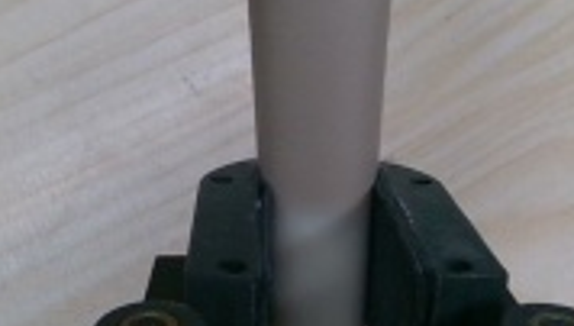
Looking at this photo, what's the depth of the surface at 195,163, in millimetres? Maybe 173 millimetres.
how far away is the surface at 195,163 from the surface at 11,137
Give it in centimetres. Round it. About 5 centimetres, straight-line.
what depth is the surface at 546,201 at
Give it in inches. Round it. About 7 inches from the camera.
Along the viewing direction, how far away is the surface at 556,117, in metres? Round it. About 0.19 metres from the camera.
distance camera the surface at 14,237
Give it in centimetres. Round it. Somewhere near 16 centimetres.
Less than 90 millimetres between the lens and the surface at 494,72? No
